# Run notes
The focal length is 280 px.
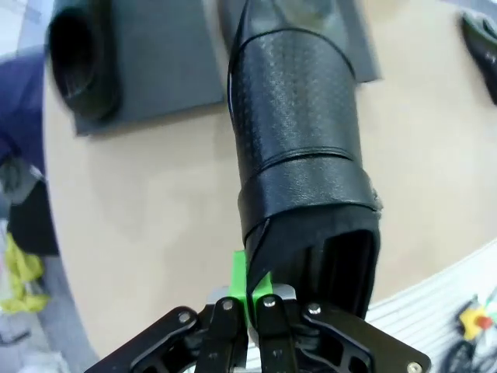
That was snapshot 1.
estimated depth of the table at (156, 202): 385 mm
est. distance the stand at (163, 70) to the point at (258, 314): 318 mm
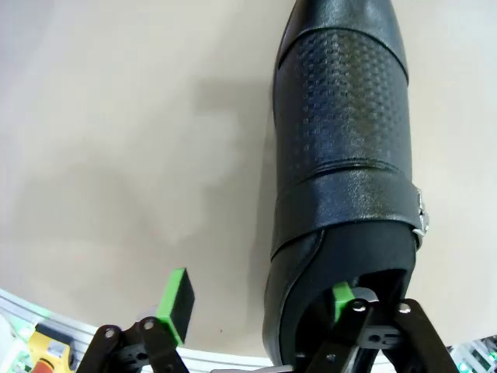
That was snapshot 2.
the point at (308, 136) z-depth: 121 mm
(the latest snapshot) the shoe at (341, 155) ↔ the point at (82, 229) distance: 179 mm
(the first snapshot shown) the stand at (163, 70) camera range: 322 mm
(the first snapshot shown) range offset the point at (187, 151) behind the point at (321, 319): 302 mm
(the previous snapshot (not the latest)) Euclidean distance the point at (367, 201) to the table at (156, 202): 328 mm
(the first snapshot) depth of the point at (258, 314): 102 mm
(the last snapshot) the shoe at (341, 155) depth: 110 mm
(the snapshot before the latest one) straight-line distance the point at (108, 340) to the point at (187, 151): 322 mm
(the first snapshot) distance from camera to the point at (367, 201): 113 mm
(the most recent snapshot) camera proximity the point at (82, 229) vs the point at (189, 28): The point at (189, 28)
